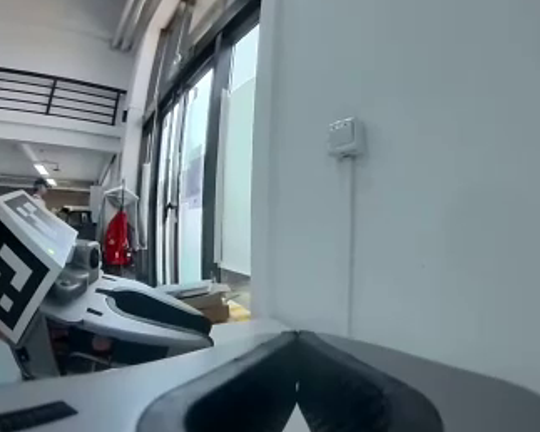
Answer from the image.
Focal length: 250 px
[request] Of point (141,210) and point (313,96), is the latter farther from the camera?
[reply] no
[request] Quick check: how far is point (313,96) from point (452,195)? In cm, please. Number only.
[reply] 47.1
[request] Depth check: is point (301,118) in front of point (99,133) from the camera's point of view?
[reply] yes
